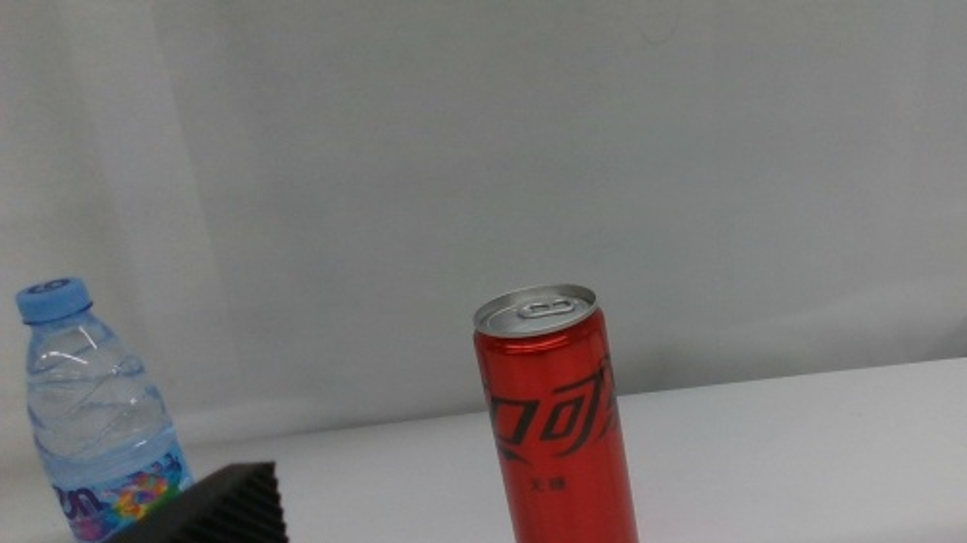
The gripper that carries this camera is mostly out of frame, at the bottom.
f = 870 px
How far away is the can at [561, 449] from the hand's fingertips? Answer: About 9.6 in
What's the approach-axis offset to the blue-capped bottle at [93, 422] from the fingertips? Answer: About 11.7 in
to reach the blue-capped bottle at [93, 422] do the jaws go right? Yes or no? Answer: No
